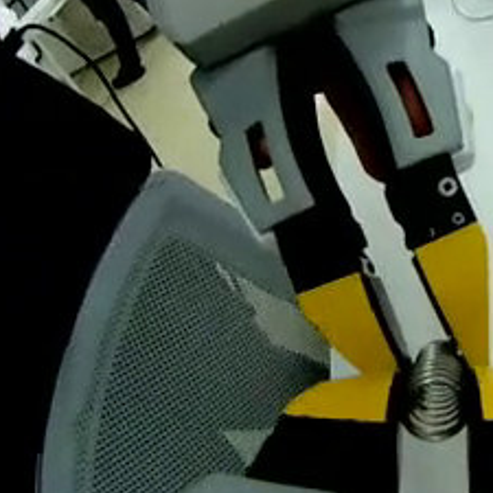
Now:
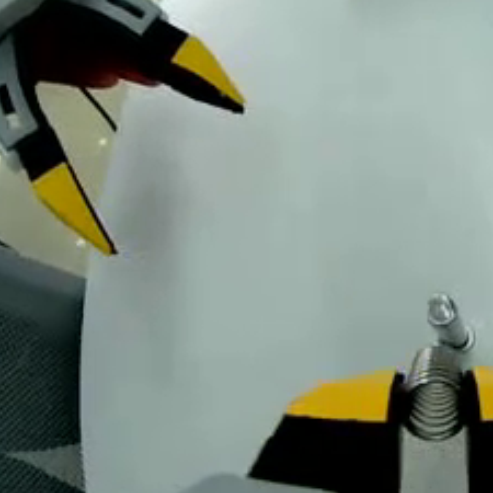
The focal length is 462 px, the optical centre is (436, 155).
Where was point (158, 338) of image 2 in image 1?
[420, 293]
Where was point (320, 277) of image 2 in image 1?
out of view
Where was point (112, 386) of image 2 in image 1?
hidden
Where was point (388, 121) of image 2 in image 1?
out of view
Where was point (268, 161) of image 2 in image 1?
out of view
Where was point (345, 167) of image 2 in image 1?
out of view
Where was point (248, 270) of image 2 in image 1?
out of view
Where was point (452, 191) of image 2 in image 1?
out of view
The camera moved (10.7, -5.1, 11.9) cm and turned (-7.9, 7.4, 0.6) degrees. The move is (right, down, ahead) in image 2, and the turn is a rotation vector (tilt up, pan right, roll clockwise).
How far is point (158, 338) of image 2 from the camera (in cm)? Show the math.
Same point in image 1: (420, 293)
Lens distortion: too large to triangulate
Depth by eye ≈ 21.9 cm
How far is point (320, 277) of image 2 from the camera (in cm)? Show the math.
Same point in image 1: out of view, so can't triangulate
Depth by eye ≈ 23.0 cm
